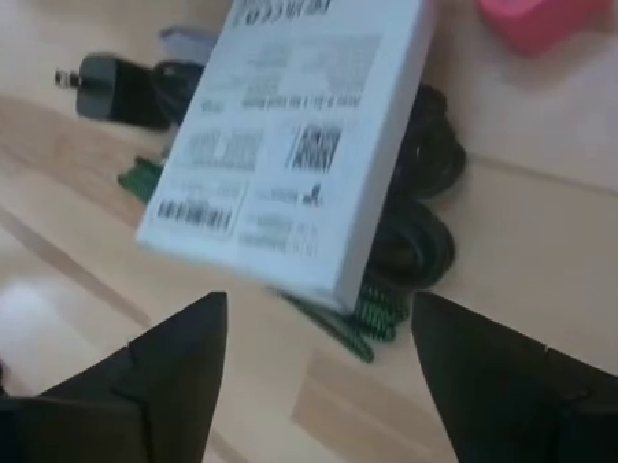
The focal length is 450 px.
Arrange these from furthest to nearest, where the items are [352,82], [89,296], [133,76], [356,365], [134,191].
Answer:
1. [89,296]
2. [134,191]
3. [133,76]
4. [356,365]
5. [352,82]

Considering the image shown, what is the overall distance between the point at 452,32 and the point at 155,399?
0.519ft

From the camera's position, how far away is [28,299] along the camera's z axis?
0.326 meters

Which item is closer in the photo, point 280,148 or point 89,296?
point 280,148

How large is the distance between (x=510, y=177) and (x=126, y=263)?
0.211m

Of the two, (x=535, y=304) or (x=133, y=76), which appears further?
(x=133, y=76)

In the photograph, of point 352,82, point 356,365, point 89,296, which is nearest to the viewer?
point 352,82

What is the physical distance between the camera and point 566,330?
0.148 meters

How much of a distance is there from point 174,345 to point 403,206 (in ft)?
0.344

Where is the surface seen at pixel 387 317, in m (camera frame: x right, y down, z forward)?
(0.028, 0.031, 0.163)

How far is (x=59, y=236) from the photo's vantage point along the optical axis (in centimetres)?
30.0

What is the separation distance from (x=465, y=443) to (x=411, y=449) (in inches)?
3.96

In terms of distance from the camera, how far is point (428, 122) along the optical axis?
0.151m

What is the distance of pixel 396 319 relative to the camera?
0.538 ft

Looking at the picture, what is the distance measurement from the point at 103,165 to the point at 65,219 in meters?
0.057

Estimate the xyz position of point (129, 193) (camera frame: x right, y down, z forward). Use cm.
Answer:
(-10.8, -2.3, 25.9)

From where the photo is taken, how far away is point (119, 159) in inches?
10.40

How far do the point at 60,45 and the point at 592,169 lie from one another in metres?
0.321

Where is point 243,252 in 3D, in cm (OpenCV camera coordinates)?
(-2.1, 0.7, 13.9)

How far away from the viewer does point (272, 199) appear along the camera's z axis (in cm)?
14.3

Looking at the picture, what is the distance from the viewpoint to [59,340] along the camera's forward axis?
302 mm

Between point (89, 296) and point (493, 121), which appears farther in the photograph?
point (89, 296)

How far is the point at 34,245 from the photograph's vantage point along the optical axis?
0.318 metres
